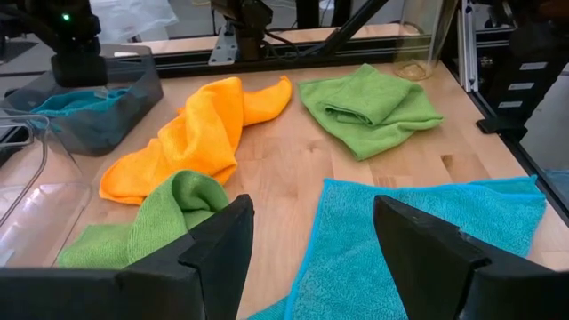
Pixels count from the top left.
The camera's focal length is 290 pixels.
TCP to the green towel at [370, 107] along tool axis: 13 in
the orange towel at [194, 145] left/right from fingers: 5 in to the left
end effector lateral offset to the green towel at [370, 107]: 4 in to the right
distance from camera to the orange towel at [194, 145]: 13 in
